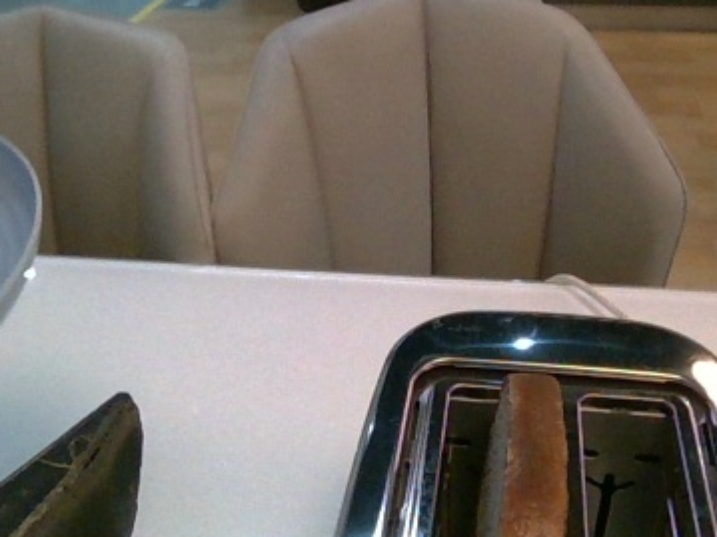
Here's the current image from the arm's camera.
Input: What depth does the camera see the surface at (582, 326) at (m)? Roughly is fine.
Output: 0.35
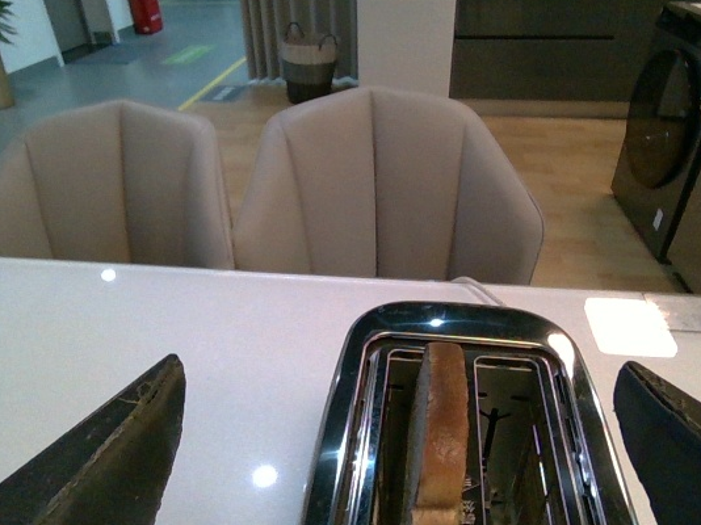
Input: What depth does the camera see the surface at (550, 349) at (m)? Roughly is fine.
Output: 0.32
